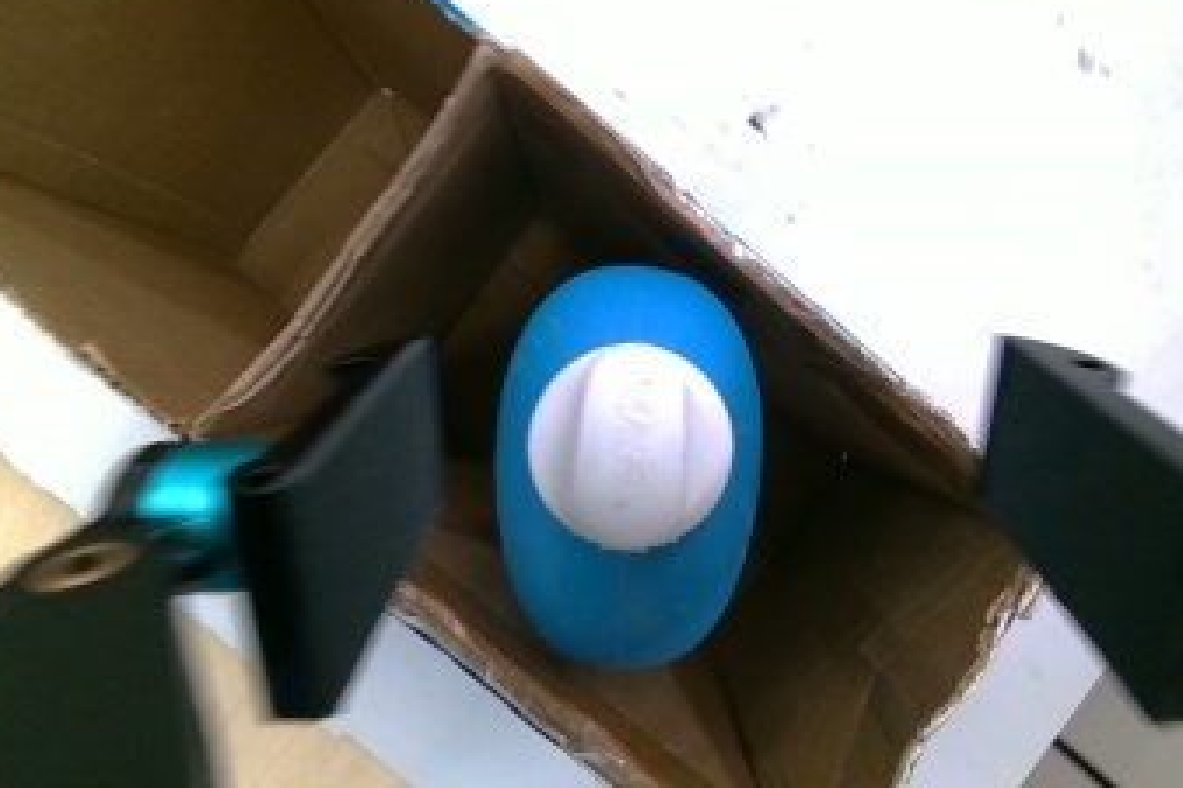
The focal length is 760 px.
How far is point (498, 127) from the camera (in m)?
0.178
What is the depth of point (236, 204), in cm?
28.6
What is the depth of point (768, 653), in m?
0.246
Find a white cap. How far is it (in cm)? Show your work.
Position in the image: (631, 422)
Endpoints: (630, 344), (630, 548)
Size in pixels = 548 − 344 = 204 px
True size ≈ 3.2 cm
Depth = focal length × true size / size in pixels = 760 × 3.2 / 204 = 11.9 cm
